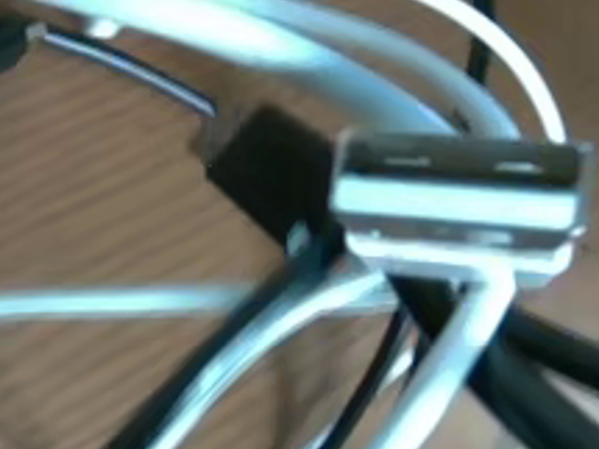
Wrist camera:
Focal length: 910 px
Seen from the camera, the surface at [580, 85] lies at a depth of 32.6 cm.
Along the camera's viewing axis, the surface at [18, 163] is 18.2 cm out.
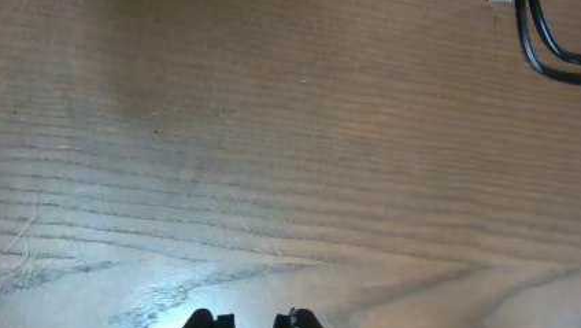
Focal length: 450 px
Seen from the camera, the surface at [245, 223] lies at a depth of 23.2 cm.
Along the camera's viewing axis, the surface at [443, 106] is 25.8 cm out.
